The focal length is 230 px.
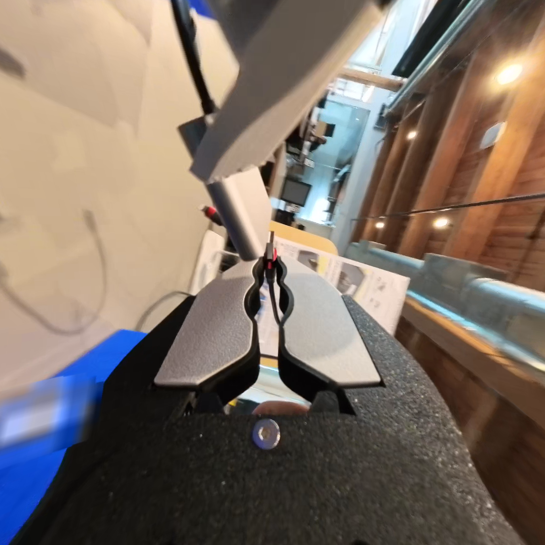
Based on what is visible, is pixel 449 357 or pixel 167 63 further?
pixel 449 357

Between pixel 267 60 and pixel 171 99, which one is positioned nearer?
pixel 267 60

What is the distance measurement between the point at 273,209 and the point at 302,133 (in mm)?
2727

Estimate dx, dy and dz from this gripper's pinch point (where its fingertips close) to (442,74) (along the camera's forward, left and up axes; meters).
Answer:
(4.466, -3.433, 3.989)

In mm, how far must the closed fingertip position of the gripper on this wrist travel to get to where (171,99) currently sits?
295

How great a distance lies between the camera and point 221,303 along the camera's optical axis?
91 millimetres

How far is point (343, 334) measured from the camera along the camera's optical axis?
0.256ft

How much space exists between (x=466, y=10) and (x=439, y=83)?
1.139 meters

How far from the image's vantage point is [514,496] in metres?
2.009

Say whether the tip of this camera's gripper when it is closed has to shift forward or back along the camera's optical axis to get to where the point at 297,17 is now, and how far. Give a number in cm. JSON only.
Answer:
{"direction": "back", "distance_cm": 10.1}

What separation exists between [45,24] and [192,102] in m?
0.214

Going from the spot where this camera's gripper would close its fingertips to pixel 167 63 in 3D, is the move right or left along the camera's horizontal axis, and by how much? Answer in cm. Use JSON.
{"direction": "left", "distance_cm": 12.3}

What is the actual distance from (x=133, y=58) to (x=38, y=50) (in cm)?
9.8

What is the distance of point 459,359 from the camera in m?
2.237

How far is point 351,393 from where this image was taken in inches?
2.41

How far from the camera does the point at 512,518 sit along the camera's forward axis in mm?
1989

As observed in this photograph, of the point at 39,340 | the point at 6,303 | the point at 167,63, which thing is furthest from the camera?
the point at 167,63

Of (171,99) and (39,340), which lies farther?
(171,99)

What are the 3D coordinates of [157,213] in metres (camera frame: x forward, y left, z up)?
(0.333, 0.168, 0.085)

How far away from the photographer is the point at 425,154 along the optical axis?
4911mm

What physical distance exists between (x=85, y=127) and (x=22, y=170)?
0.066m

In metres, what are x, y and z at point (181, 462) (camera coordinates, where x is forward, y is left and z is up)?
(0.045, 0.018, -0.038)

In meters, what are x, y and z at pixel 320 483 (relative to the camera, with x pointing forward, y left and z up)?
(0.043, -0.009, -0.040)

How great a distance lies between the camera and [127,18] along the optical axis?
209 millimetres

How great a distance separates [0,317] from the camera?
6.80 inches

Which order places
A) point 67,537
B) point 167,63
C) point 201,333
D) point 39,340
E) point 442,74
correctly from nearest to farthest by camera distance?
point 67,537 < point 201,333 < point 39,340 < point 167,63 < point 442,74

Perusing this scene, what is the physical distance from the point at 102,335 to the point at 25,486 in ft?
0.535
